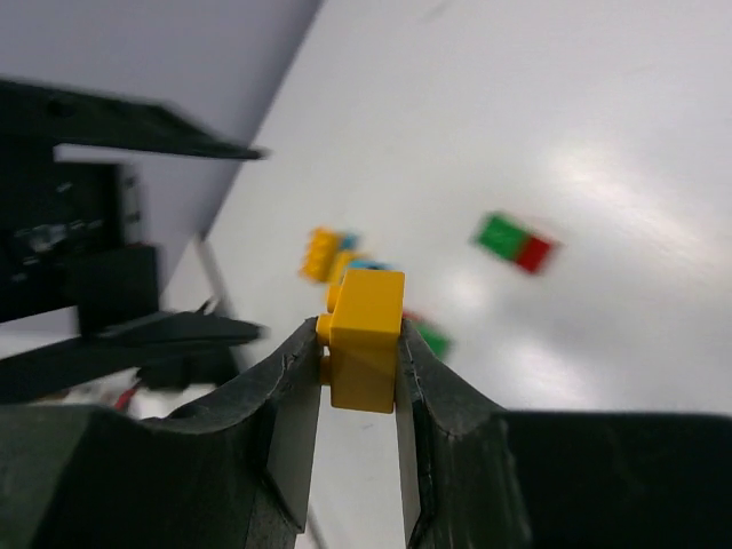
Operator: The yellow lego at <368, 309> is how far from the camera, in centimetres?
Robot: 13.0 centimetres
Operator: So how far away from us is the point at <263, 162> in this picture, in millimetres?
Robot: 730 millimetres
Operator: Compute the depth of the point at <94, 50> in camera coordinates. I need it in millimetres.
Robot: 611 millimetres
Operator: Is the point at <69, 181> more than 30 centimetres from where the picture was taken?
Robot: nope
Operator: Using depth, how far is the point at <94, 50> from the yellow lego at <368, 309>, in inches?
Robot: 27.2 inches
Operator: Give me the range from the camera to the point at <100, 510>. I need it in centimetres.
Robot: 3.4 centimetres
